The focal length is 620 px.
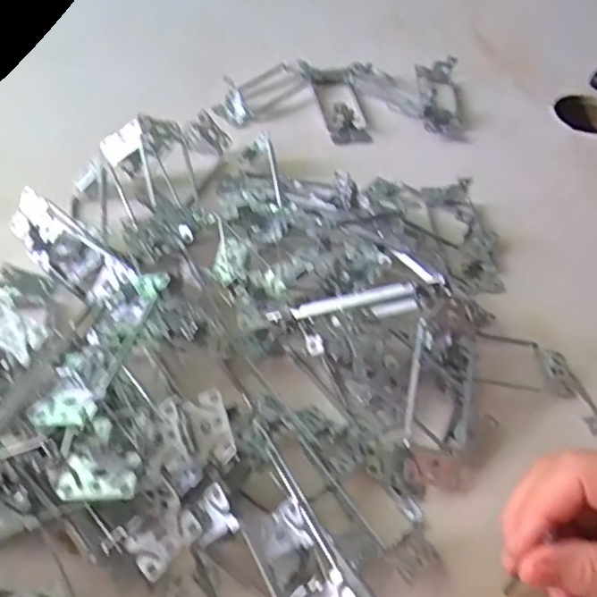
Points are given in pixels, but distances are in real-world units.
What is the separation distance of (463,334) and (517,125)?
0.285m

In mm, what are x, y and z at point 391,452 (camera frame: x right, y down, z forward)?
(51, 85, 343)

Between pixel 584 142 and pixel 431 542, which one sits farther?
pixel 584 142

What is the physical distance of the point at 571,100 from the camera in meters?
0.583

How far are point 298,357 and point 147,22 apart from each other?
0.468 m

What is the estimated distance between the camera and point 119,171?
18.06 inches

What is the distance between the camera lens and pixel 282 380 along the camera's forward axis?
37.8cm

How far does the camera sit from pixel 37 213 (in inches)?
16.20

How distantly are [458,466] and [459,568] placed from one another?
0.052 meters

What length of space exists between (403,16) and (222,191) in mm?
336

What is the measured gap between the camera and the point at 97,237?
0.403m

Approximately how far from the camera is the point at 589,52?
88.2 cm

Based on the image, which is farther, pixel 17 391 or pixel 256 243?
pixel 256 243

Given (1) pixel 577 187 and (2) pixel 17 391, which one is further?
(1) pixel 577 187

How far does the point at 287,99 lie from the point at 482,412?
319 millimetres

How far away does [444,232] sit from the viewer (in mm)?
451

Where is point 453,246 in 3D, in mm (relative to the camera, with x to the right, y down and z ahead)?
(110, -37, 443)

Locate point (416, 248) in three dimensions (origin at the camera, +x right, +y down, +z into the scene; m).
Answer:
(0.081, -0.034, 0.424)

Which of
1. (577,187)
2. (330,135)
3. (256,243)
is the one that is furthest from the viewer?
(577,187)

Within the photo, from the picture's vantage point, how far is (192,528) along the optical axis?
0.946ft

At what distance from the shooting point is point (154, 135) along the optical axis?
1.491ft

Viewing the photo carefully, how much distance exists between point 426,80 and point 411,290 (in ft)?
0.972

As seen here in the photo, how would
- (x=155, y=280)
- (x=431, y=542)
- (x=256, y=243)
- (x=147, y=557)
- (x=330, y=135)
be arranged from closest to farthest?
(x=147, y=557), (x=431, y=542), (x=155, y=280), (x=256, y=243), (x=330, y=135)
